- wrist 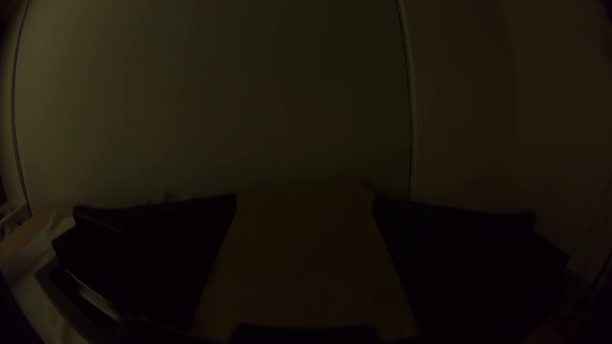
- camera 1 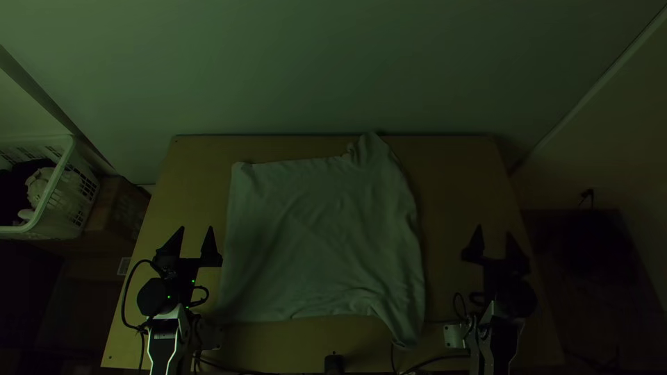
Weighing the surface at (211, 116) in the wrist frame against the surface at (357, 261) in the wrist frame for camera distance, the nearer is the surface at (357, 261) in the wrist frame.
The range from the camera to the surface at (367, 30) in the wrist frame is 0.595 meters.
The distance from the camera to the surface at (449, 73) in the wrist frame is 0.536 meters.
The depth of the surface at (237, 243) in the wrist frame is 0.320 meters.
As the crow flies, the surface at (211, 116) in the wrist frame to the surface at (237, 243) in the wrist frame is 0.346 meters.
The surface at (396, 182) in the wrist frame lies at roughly 0.701 meters from the camera.
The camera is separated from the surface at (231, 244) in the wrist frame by 0.313 meters.
